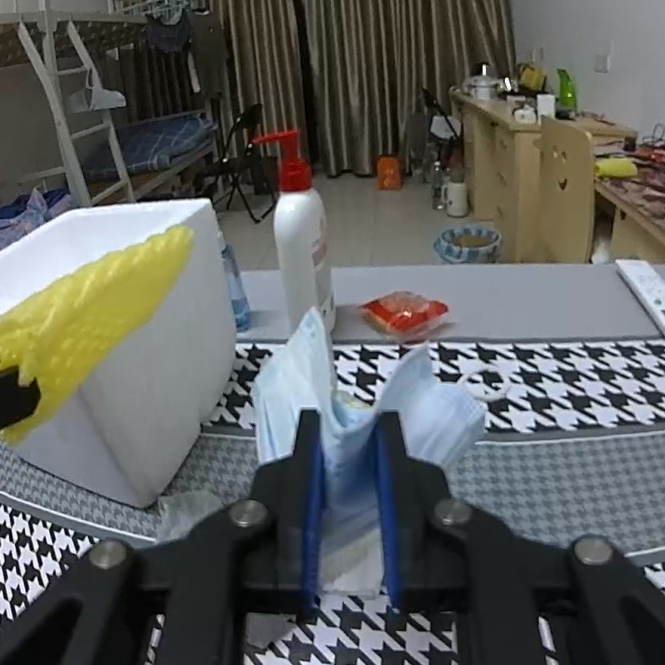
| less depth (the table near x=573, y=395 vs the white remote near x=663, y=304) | table |
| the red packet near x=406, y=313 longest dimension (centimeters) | 9 |
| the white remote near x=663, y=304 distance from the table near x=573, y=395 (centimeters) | 18 |
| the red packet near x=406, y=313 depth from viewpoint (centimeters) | 44 |
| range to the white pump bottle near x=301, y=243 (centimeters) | 39 |
